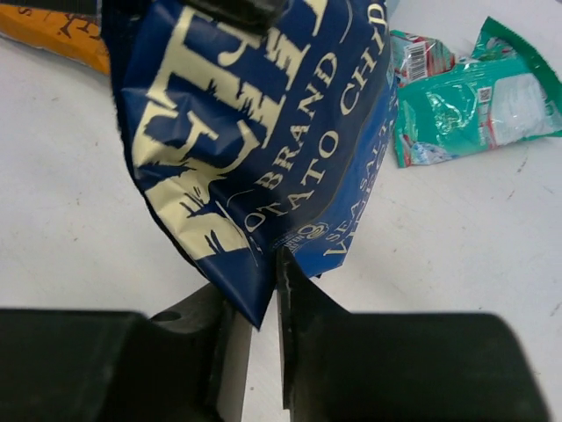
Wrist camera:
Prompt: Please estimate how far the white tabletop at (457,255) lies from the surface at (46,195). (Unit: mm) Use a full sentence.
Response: The segment joining the white tabletop at (457,255) and the surface at (46,195) has a length of 356 millimeters.

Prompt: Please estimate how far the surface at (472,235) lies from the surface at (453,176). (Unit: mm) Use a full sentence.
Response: The segment joining the surface at (472,235) and the surface at (453,176) has a length of 58 millimeters.

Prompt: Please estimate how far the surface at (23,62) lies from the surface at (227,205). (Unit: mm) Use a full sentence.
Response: The segment joining the surface at (23,62) and the surface at (227,205) has a length of 371 millimeters.

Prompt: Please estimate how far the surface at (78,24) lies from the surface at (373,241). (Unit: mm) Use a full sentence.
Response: The segment joining the surface at (78,24) and the surface at (373,241) has a length of 328 millimeters.

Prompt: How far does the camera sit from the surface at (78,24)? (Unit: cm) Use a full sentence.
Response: From where the picture was taken, the surface at (78,24) is about 30.9 centimeters away.

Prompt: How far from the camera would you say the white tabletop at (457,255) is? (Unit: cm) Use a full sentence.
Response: Seen from the camera, the white tabletop at (457,255) lies at a depth of 29.4 centimeters.

